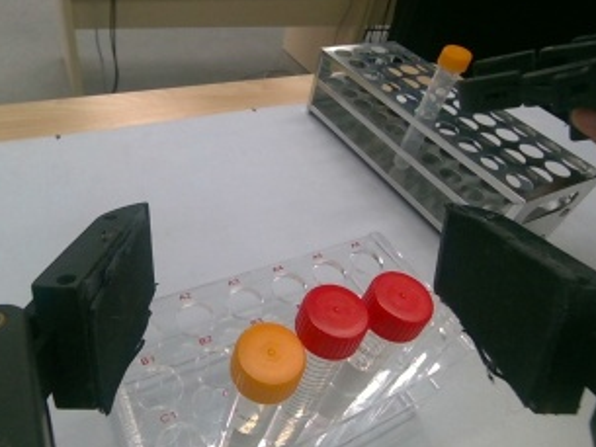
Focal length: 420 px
Is pixel (393, 346) less than 9 centimeters from the camera?

no

Report the depth value at pixel (77, 293).

6.1 centimeters

The orange-capped tube at pixel (268, 362) is how far from the camera?

11.7 centimeters

